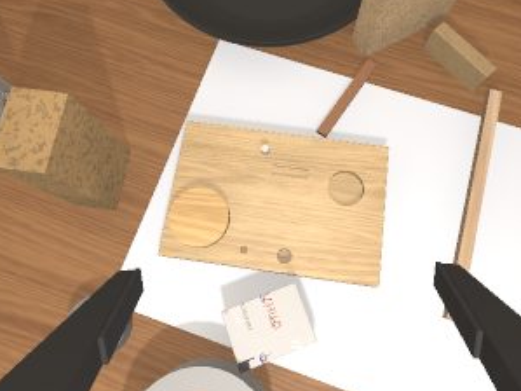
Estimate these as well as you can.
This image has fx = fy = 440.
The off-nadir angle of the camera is 13 degrees.
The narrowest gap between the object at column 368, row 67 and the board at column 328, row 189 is 0.6 centimeters.
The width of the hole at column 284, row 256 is 1.3 centimeters.
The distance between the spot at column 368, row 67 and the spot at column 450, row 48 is 7.8 centimeters.
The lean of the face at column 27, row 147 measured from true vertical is 90 degrees.
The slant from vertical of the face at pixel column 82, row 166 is 0 degrees.
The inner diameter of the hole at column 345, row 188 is 3.3 centimeters.
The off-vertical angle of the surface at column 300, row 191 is 90 degrees.
